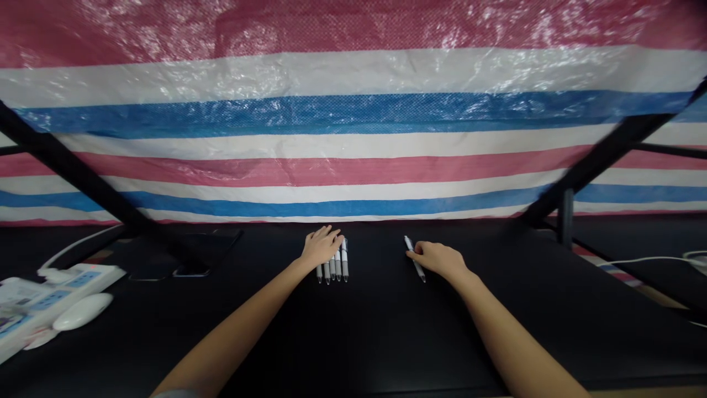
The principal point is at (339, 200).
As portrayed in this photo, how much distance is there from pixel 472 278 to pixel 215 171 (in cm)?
52.8

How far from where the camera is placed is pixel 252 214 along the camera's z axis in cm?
44.2

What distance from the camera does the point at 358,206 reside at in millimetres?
420

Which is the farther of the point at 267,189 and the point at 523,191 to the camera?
the point at 523,191

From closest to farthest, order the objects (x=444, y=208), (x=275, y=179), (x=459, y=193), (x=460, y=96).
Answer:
(x=460, y=96), (x=275, y=179), (x=459, y=193), (x=444, y=208)

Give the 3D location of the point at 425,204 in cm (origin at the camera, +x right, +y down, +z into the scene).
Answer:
(21.0, 1.4, 42.3)

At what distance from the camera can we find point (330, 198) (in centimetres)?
39.3

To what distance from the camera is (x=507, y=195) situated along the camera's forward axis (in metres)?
0.450

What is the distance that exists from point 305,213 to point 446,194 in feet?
1.118

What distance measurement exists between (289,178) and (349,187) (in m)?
0.128

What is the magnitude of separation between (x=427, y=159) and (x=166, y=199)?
62.1cm

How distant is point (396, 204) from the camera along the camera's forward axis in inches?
16.45

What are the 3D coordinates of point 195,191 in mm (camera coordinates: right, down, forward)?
(-315, -24, 382)

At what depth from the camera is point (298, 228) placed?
0.524 metres

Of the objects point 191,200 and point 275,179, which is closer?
point 275,179

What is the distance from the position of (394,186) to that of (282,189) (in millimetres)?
241

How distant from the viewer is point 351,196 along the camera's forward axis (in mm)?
391

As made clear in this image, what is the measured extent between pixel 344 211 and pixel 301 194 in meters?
0.119

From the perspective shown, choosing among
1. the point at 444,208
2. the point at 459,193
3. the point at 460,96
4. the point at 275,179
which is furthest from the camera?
the point at 444,208

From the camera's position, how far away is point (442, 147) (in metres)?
0.314

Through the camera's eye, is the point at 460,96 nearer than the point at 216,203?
Yes

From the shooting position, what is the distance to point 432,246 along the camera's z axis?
0.358 metres

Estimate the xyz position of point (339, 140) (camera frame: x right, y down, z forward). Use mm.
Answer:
(1, -137, 306)
